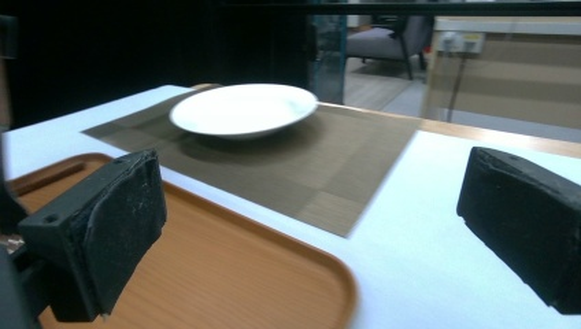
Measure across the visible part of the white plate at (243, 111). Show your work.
Actual size ≈ 20.8 cm
Opposite edges: (171, 111), (314, 111)
Size in pixels = 314 − 171 = 143 px
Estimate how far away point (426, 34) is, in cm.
329.6
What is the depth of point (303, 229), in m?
0.261
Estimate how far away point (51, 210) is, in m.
0.051
